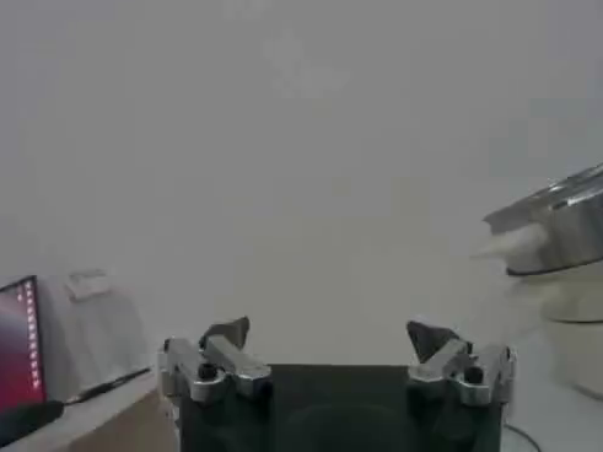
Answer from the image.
Q1. The spot at pixel (43, 62) is how far from the spot at pixel (109, 130), in centimetres? Just the number.
A1. 16.8

Q2. The spot at pixel (109, 130) — depth, in centimetres? Just the number.
A2. 70.7

Q3. Any idea how far the spot at pixel (440, 113) is from the spot at pixel (408, 57), in centimetres? Just the number.
A3. 11.2

Q4. Find the distance between the spot at pixel (43, 62) and the camera. (Unit: centimetres) Just the number.
A4. 71.0

Q5. Depth of the spot at pixel (145, 143) from the viewer, in centimetres? Just the number.
A5. 70.4

Q6. How far is the spot at pixel (440, 113) from where the picture was taken, in centimetres? Just the number.
A6. 69.1

Q7. Distance, the spot at pixel (145, 143) to the spot at pixel (178, 112), in centimetres? Just the number.
A7. 7.8

